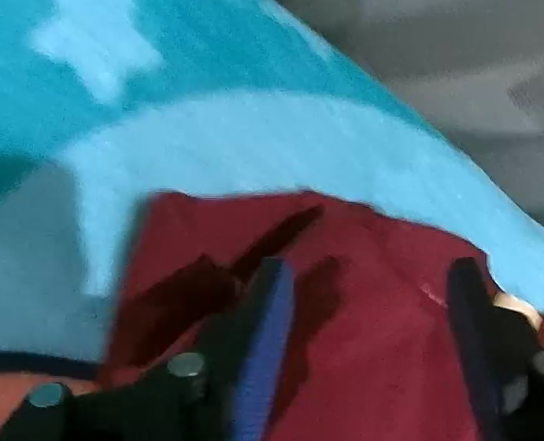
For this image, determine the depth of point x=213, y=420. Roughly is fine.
8 cm

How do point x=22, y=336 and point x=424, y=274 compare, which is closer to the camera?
point x=22, y=336

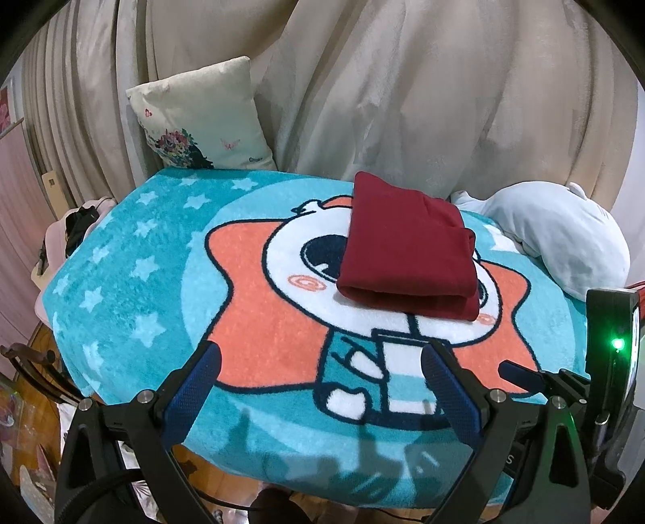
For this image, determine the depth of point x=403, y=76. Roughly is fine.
33 cm

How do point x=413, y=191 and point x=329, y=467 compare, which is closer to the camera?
point x=329, y=467

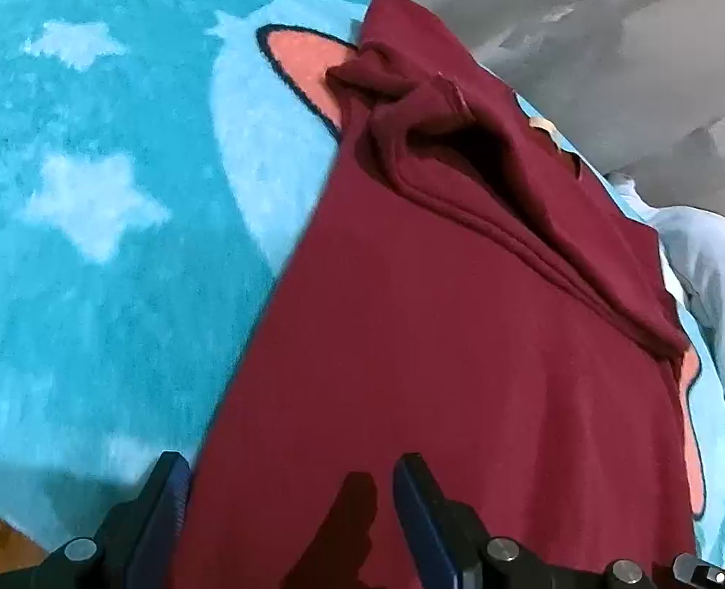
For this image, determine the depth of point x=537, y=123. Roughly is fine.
41 cm

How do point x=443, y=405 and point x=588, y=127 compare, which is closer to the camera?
point x=443, y=405

